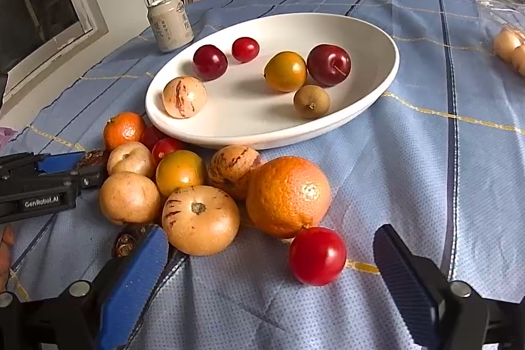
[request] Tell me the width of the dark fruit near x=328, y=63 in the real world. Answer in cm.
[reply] 4.1 centimetres.
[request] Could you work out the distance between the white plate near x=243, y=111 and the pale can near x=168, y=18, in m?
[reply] 0.277 metres.
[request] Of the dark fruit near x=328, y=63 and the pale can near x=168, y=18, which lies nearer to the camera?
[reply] The dark fruit.
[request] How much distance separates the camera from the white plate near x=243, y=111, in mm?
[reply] 275 millimetres.
